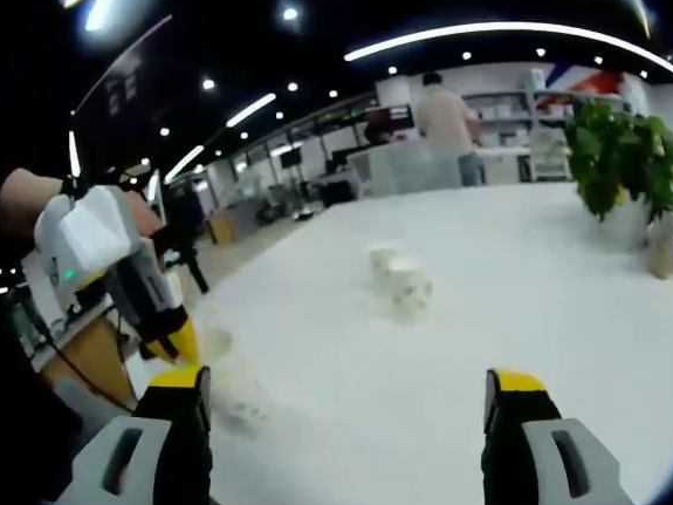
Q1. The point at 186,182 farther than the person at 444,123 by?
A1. About 317 cm

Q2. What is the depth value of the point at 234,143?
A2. About 518 cm

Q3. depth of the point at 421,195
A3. About 105 cm

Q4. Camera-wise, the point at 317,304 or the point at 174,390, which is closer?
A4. The point at 174,390

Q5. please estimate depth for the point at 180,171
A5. About 506 cm

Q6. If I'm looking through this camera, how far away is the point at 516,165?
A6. About 206 cm

